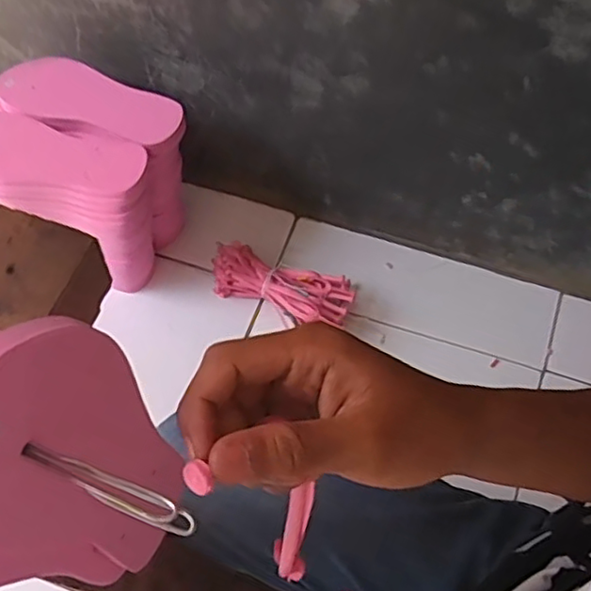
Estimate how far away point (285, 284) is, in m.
0.85
